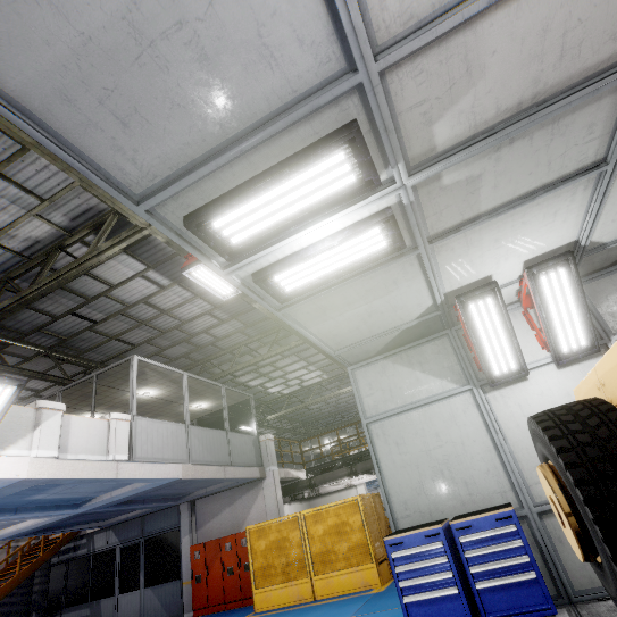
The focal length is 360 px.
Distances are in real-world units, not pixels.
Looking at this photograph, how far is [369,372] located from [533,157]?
4.27 metres

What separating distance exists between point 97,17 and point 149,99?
0.43m

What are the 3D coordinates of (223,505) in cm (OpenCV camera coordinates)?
(-335, 781, 1425)

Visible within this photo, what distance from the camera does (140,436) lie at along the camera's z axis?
973 cm

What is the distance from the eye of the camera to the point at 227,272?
3.80m

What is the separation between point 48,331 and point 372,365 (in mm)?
11165

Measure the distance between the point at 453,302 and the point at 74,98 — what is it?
197 inches

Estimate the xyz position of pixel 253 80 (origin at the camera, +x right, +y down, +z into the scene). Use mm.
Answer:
(-333, -1423, 2383)

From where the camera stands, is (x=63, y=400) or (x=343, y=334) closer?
(x=343, y=334)

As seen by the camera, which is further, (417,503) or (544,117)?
(417,503)

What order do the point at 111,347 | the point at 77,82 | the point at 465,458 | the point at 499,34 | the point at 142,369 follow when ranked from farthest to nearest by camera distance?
the point at 111,347 → the point at 142,369 → the point at 465,458 → the point at 499,34 → the point at 77,82

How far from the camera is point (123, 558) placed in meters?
19.4

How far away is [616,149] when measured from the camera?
11.1 feet

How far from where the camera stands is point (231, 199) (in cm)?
297

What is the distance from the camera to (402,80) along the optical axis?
100 inches

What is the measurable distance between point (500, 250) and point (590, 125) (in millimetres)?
1654

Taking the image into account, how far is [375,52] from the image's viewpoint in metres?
2.37

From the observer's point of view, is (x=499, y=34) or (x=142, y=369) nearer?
(x=499, y=34)

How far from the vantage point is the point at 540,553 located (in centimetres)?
451

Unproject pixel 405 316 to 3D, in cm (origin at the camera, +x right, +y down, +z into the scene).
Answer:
(152, 13, 559)

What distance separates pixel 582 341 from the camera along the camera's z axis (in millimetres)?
5028

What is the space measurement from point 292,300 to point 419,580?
381cm

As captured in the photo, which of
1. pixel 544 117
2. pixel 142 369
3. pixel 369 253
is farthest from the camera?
pixel 142 369
